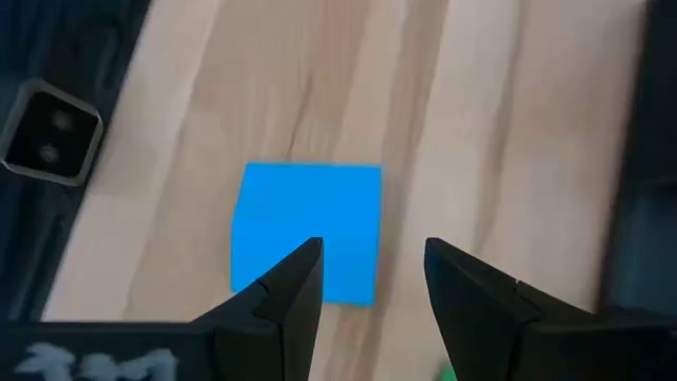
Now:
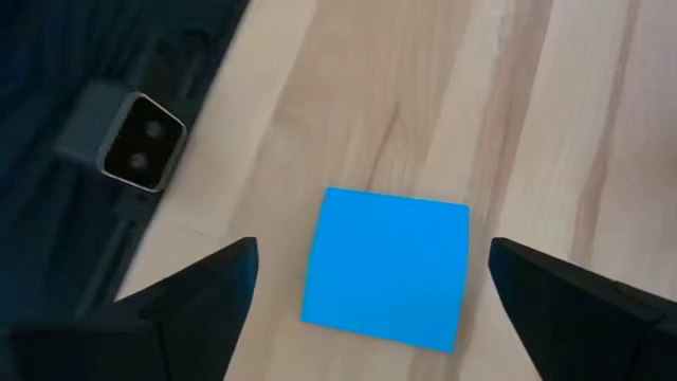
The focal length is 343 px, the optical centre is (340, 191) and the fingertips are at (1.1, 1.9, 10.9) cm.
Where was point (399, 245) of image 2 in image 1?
[315, 208]
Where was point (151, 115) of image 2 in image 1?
[56, 107]
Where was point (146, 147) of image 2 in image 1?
[56, 138]
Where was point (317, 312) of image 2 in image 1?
[242, 277]
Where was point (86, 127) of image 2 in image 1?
out of view
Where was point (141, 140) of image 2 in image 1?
[49, 130]
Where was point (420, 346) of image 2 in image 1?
[344, 303]
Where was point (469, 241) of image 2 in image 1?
[382, 200]
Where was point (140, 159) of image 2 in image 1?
[51, 149]
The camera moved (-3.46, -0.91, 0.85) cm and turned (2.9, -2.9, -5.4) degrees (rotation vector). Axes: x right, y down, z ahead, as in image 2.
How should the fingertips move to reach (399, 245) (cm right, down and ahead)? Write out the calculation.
Same point in image 1: (315, 208)
Lens distortion: small
With the camera's turn undone = (315, 208) rotated by (-2.9, 2.9, 5.4) degrees = (330, 224)
Parallax in x = 330 - 399 = -69 px
Pixels from centre = 330 - 340 = -10 px
Depth = (focal length * move right - pixels from centre * move ahead) / parallax = (343 * (-3.46) - (-10) * 0.85) / (-69) = (-1186.78 - (-8.5)) / (-69) = -1178.28 / (-69) = 17.1 cm
Right of the camera = (x - centre x) * depth / focal length = (399 - 340) * 17.1 / 343 = 2.9 cm
Down from the camera = (y - centre y) * depth / focal length = (245 - 191) * 17.1 / 343 = 2.7 cm
Offset = (right, down, depth) - fingertips = (2.9, 2.7, 17.1) - (1.1, 1.9, 10.9) = (1.8, 0.8, 6.2) cm
Between the fingers? no
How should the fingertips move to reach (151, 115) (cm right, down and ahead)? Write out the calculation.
Same point in image 1: (56, 107)
Lens distortion: small
With the camera's turn undone = (56, 107) rotated by (-2.9, 2.9, 5.4) degrees = (95, 104)
Parallax in x = 95 - 151 = -56 px
Pixels from centre = 95 - 340 = -245 px
Depth = (focal length * move right - pixels from centre * move ahead) / parallax = (343 * (-3.46) - (-245) * 0.85) / (-56) = (-1186.78 - (-208.25)) / (-56) = -978.53 / (-56) = 17.5 cm
Right of the camera = (x - centre x) * depth / focal length = (151 - 340) * 17.5 / 343 = -9.6 cm
Down from the camera = (y - centre y) * depth / focal length = (115 - 191) * 17.5 / 343 = -3.9 cm
Offset = (right, down, depth) - fingertips = (-9.6, -3.9, 17.5) - (1.1, 1.9, 10.9) = (-10.7, -5.8, 6.6) cm
Between the fingers? no
